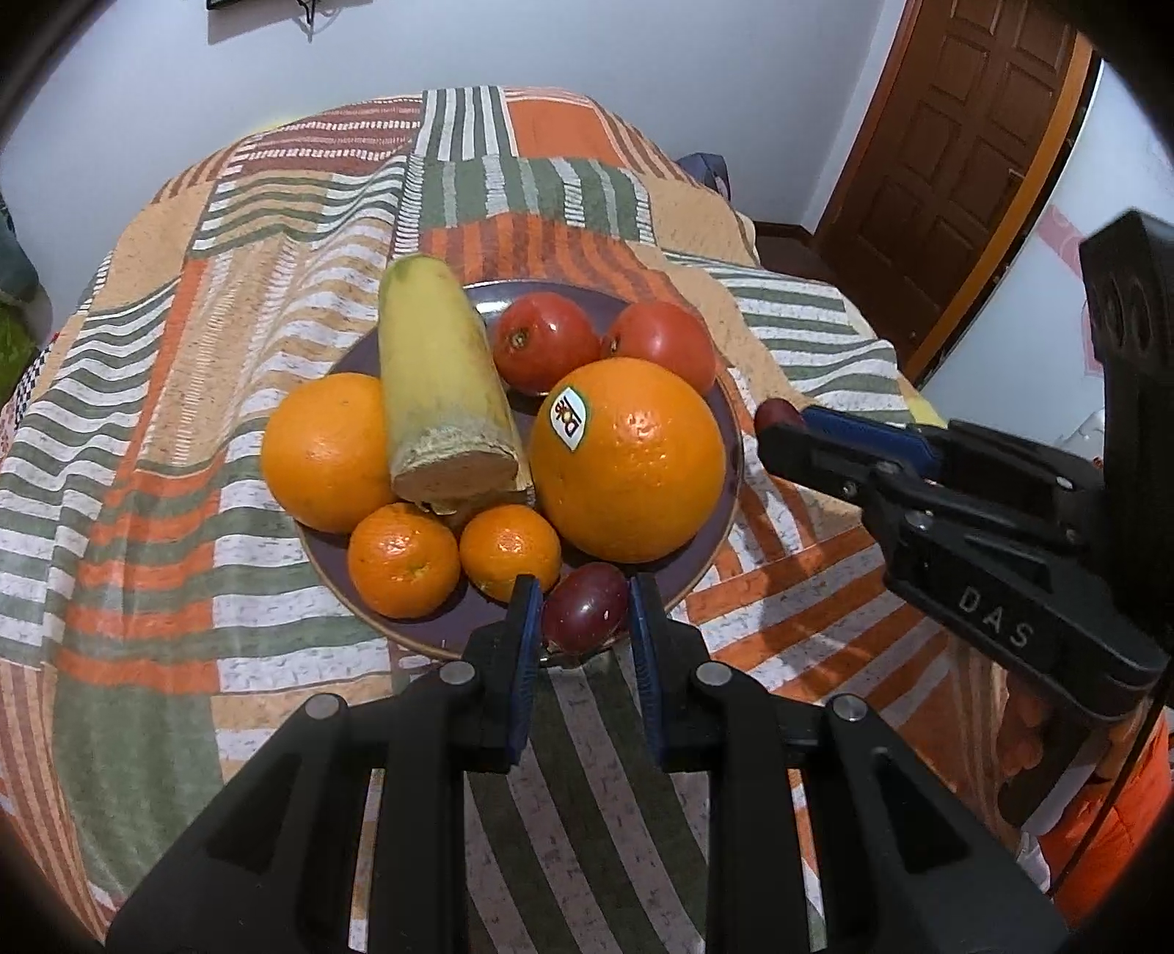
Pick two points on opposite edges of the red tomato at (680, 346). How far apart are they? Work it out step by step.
Real size ≈ 4.5 cm
Endpoints: (615, 321), (716, 360)
Size in pixels = √((716 − 615)² + (360 − 321)²) = 108 px
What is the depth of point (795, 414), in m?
0.148
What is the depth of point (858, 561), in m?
0.180
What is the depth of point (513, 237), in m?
0.275
